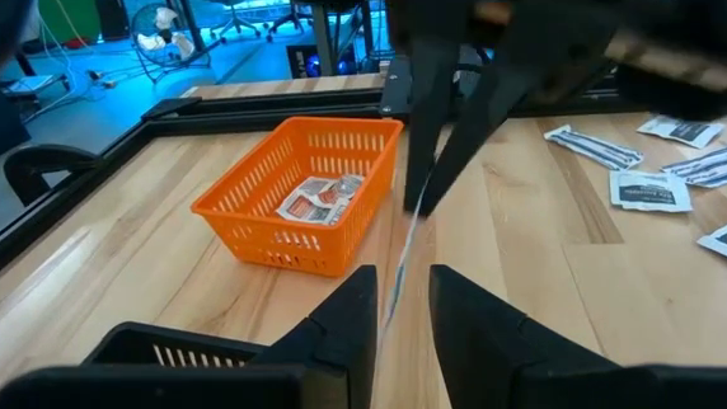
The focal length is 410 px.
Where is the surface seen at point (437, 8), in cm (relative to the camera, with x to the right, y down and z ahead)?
(2.4, -6.3, 13.2)

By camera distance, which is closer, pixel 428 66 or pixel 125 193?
pixel 428 66

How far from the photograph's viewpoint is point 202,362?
7.87 inches

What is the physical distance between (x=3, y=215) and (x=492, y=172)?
2.79 m

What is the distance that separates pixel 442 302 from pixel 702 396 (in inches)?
2.24

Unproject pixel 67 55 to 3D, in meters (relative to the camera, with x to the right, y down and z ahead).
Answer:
(-2.685, -1.357, 3.764)

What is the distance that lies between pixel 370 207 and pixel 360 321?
25.2 cm

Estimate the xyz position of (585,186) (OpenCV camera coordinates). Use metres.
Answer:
(0.192, -0.016, 0.352)

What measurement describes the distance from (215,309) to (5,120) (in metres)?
3.64

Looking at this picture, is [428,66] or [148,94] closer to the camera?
[428,66]

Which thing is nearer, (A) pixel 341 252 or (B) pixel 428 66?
(B) pixel 428 66

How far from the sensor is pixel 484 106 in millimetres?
137

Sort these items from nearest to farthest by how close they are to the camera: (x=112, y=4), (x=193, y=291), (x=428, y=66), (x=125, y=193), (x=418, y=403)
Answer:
(x=428, y=66)
(x=418, y=403)
(x=193, y=291)
(x=125, y=193)
(x=112, y=4)

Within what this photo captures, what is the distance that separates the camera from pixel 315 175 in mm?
405

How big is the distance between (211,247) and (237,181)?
0.06 m

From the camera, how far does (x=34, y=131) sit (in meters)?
3.10

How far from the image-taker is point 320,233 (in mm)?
264

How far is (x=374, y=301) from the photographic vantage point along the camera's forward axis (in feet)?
0.28

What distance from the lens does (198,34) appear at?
12.406 feet

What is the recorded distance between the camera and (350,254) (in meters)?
0.30

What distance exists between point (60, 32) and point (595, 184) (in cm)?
500.0

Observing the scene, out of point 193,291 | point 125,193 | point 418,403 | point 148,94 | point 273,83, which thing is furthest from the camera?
point 148,94

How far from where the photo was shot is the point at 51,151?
446 millimetres
